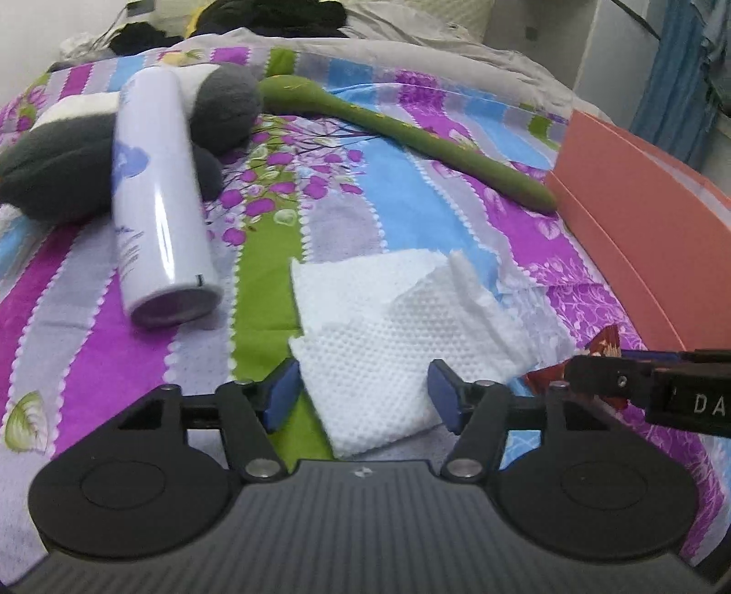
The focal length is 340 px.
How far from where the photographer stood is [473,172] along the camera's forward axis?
13.91 inches

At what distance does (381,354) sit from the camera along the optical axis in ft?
0.52

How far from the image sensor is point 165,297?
0.508 feet

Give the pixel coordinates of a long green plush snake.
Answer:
[411,123]

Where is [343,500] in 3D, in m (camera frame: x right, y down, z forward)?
(-0.004, 0.036, 0.050)

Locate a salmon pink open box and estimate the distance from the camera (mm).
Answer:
[640,219], 219 mm

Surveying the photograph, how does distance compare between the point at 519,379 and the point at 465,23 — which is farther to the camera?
the point at 465,23

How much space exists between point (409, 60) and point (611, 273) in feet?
1.65

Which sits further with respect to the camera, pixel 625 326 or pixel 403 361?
pixel 625 326

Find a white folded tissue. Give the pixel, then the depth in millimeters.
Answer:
(389, 338), 164 millimeters

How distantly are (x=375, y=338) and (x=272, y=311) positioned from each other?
0.222ft

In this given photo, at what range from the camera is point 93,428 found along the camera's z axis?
0.12 meters

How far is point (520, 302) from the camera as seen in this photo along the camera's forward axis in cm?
22.1

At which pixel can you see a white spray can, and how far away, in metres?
(160, 201), 0.164 metres

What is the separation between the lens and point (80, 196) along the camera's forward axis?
0.636 feet

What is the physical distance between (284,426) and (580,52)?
2.23 meters

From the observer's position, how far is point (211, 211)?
0.27m

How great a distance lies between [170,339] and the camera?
0.16 metres

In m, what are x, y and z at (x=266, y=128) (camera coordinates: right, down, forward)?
(-0.114, -0.185, 0.356)

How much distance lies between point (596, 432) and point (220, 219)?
278 mm

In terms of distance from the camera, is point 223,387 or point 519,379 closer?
point 223,387
